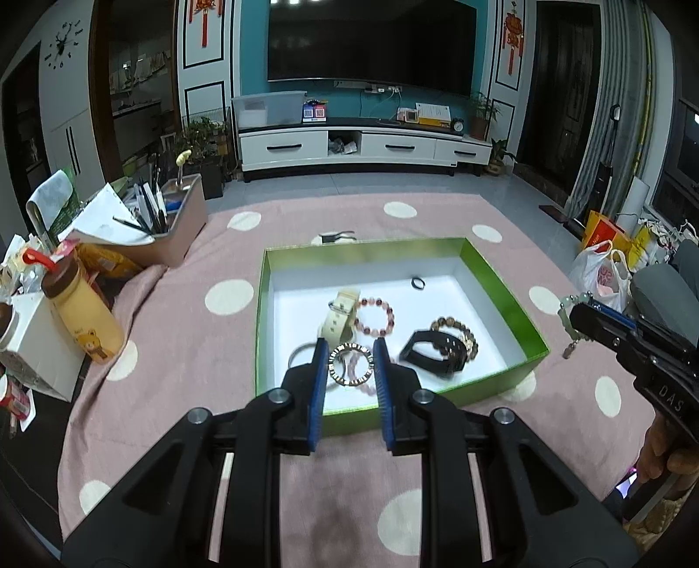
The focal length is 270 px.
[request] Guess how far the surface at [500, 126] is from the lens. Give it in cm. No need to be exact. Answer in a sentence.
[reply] The surface at [500, 126] sits 205 cm from the camera.
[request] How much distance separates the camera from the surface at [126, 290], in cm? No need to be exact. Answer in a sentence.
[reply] Along the camera's viewing axis, the surface at [126, 290] is 31 cm out.
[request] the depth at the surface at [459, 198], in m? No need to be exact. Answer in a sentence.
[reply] The surface at [459, 198] sits 0.63 m from the camera.
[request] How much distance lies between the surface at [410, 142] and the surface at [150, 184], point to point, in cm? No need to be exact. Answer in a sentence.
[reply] The surface at [410, 142] and the surface at [150, 184] are 183 cm apart.
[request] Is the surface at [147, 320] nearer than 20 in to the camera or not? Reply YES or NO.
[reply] YES
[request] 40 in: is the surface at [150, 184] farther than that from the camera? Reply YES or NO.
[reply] NO
